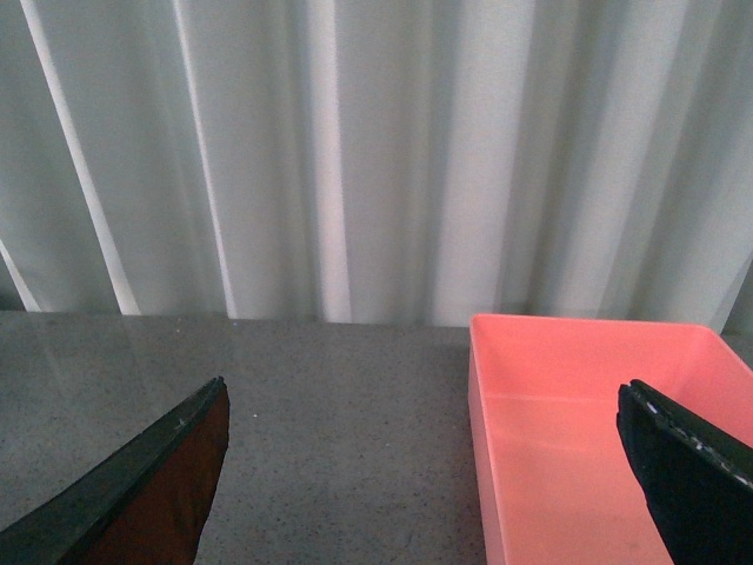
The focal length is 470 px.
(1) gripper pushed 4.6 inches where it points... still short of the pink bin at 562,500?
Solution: Yes
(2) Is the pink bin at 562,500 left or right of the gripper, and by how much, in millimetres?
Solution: The side-to-side move that centers the gripper on the pink bin at 562,500 is 160 millimetres right.
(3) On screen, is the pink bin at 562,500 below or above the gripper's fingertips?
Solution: In the image, the pink bin at 562,500 is below the gripper's fingertips.
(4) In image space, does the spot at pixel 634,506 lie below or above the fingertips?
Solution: The spot at pixel 634,506 appears below the fingertips in the photo.
